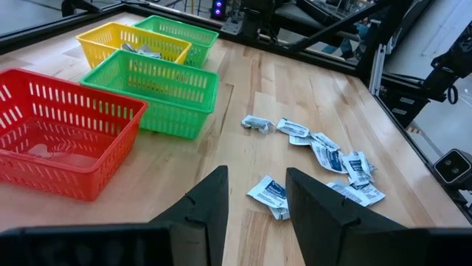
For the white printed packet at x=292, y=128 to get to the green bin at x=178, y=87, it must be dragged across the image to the left.
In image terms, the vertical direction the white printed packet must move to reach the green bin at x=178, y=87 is up.
